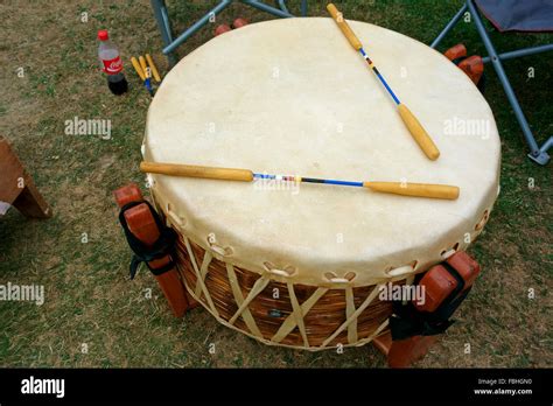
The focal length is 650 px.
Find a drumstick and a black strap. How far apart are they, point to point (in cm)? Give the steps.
Drumstick: pixel (252, 175), depth ≈ 119.8 cm
Black strap: pixel (427, 320), depth ≈ 121.9 cm
Offset in the image plane ≈ 42.6 cm
Depth offset = 121.9 - 119.8 = 2.1 cm
Straight-line distance = √(offset in the image plane² + depth offset²) = √(42.6² + 2.1²) = 42.7 cm
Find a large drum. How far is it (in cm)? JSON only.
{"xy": [331, 137], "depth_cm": 127.1}
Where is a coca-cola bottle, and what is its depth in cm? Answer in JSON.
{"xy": [111, 64], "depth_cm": 212.5}
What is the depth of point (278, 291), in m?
1.229
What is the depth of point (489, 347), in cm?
159.4
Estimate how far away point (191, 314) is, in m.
1.646
